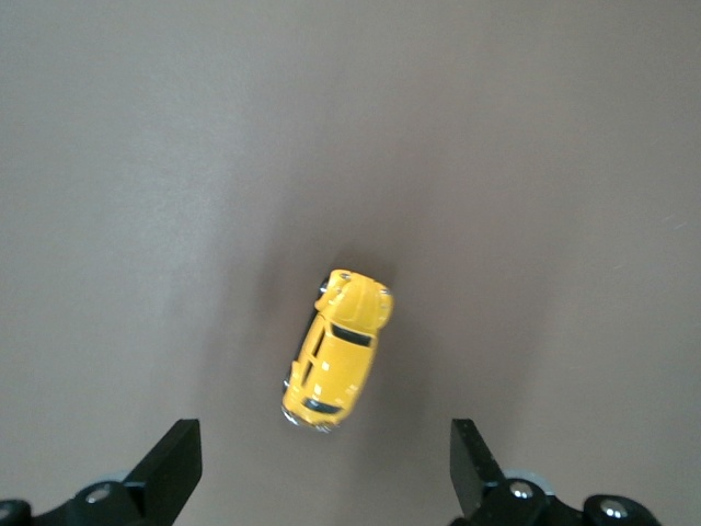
How far does the yellow beetle car lie from the point of view of this shot?
A: 2 in
B: 11 in
C: 5 in
D: 22 in
Answer:
B: 11 in
The length of the yellow beetle car is what?
A: 4 in
B: 7 in
C: 12 in
Answer:
A: 4 in
How wide must the gripper open to fit around the yellow beetle car (inches)? Roughly is fine.
Answer:
2 in.
